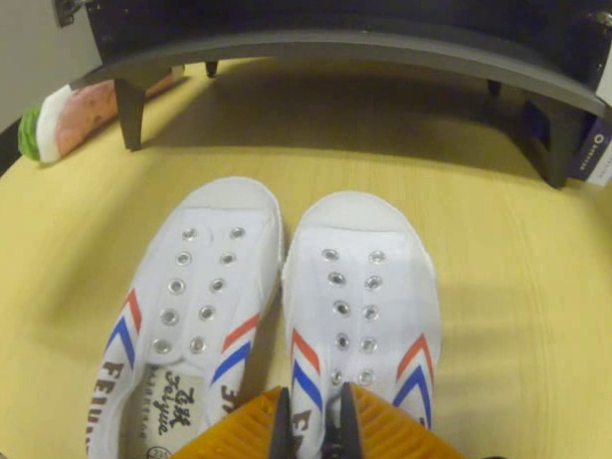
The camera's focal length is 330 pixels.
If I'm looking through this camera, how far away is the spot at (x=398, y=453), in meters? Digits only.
0.077

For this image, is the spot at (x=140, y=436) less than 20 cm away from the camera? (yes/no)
Yes.

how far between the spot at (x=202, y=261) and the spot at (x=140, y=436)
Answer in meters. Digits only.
0.117

